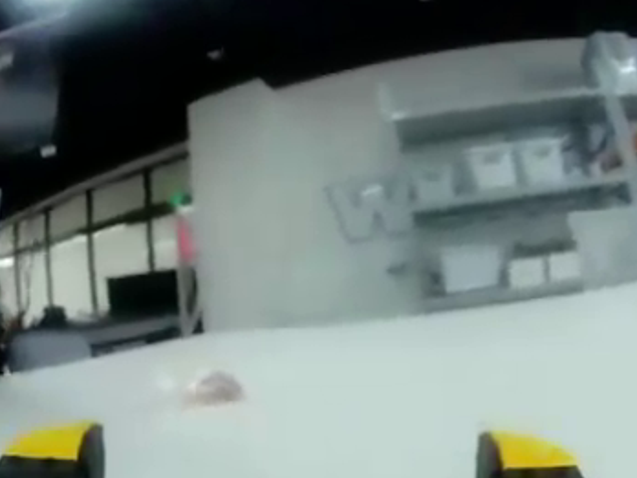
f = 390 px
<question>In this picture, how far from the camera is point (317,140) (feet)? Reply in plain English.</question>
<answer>About 10.1 feet.</answer>
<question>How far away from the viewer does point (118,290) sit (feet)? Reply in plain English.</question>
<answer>The depth is 9.7 feet.</answer>
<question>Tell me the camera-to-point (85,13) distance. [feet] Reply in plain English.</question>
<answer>Looks like 6.6 feet.</answer>
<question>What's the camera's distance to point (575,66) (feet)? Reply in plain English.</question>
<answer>The camera is 8.4 feet from point (575,66).</answer>
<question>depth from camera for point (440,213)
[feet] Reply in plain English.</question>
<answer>Its depth is about 8.8 feet.</answer>
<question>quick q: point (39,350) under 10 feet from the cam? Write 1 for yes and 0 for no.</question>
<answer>1</answer>
